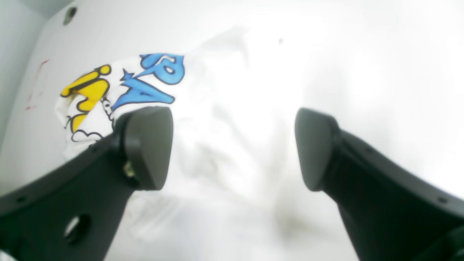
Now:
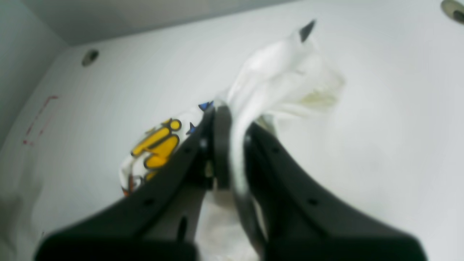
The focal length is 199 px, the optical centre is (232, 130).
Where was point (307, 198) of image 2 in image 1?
on the gripper
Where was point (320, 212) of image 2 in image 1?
on the gripper
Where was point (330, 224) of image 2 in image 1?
on the gripper
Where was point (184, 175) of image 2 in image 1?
on the gripper
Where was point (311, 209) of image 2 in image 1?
on the gripper
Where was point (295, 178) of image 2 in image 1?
on the gripper
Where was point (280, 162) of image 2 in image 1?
on the gripper
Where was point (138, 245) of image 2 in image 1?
on the gripper
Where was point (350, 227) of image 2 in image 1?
on the gripper
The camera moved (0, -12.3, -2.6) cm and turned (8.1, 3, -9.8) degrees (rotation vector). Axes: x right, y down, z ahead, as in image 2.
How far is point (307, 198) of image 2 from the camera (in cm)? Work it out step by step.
In image 1: it moves with the camera, so can't triangulate
Estimated depth ≈ 6.0 cm
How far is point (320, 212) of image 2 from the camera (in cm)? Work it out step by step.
In image 1: it moves with the camera, so can't triangulate
Estimated depth ≈ 5.4 cm
